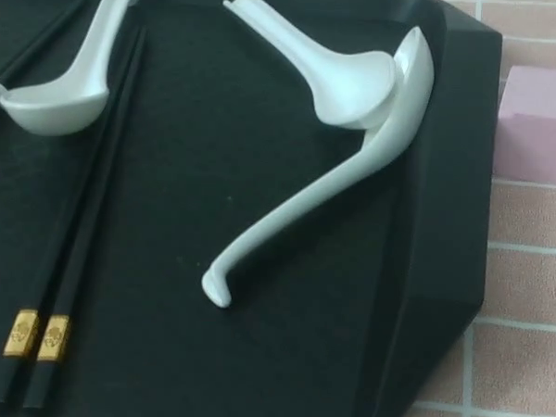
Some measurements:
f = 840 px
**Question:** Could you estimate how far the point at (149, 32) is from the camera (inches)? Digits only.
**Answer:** 19.1

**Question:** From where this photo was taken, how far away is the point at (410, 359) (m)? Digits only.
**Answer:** 0.276

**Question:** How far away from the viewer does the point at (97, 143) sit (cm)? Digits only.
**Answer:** 40.4

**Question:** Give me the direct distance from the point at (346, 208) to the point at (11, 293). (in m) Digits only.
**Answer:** 0.141

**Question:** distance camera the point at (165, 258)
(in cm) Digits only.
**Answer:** 34.8

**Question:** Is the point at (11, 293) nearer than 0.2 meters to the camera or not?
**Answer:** no

